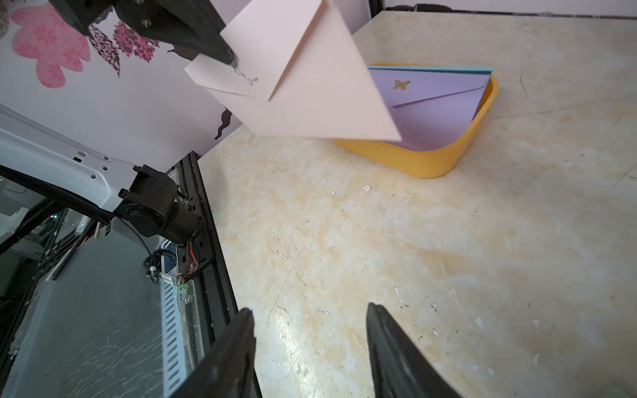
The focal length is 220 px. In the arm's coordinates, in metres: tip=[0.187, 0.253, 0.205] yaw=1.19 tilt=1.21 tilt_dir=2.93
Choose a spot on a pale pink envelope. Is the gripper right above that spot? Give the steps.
Pale pink envelope: pixel (310, 103)
Where the gripper would land: (384, 365)
Offset right in the image ≈ 0.002 m
Offset up in the image ≈ 0.140 m
Image right, in the arm's axes = (cos(yaw), sin(yaw)) = (cos(1.19), sin(1.19)) = (0.372, 0.928)
Image up, in the arm's axes = (-sin(yaw), cos(yaw)) = (-0.928, 0.372)
Move = offset right × image right + offset up × image up = 0.002 × (0.372, 0.928) + 0.140 × (-0.928, 0.372) = (-0.129, 0.054) m
New position = tip + move = (0.187, 0.253) + (-0.129, 0.054) = (0.058, 0.307) m
Length of the move = √((-0.129)² + 0.054²) = 0.140 m
Lined up (within 0.02 m)? 0.140 ≥ 0.02, so no
